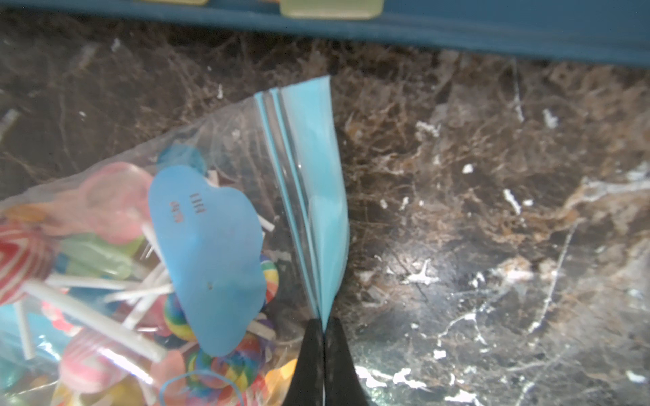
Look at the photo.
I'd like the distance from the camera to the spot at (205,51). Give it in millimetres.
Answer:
74 millimetres.
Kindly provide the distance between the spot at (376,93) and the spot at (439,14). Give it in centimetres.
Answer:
2.5 centimetres.
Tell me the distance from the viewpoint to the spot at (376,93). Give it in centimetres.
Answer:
7.6 centimetres.
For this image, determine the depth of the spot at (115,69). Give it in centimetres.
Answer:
7.7 centimetres.
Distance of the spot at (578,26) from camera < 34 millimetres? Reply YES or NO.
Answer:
NO.
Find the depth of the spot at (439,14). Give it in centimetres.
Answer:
6.6 centimetres.
